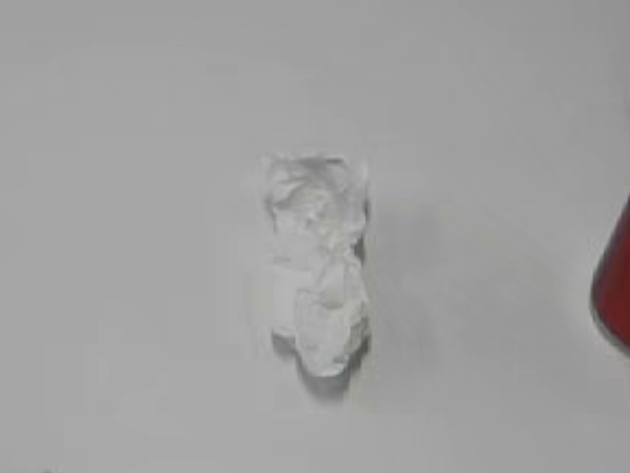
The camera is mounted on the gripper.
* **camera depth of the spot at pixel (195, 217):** 17.3 inches
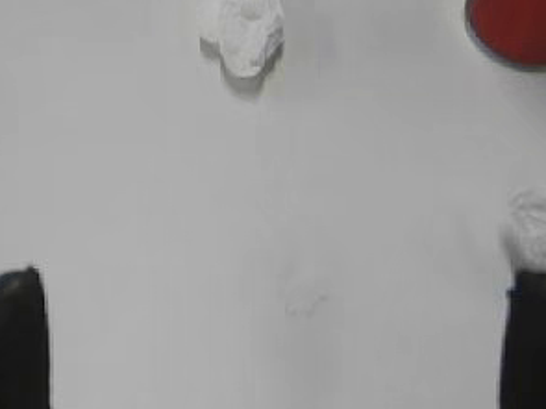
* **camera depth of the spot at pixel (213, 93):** 15.2 inches
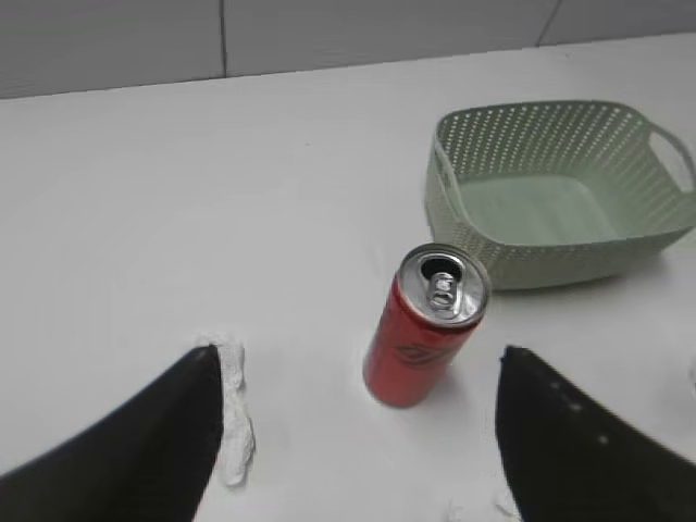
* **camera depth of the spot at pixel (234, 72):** 23.3 inches
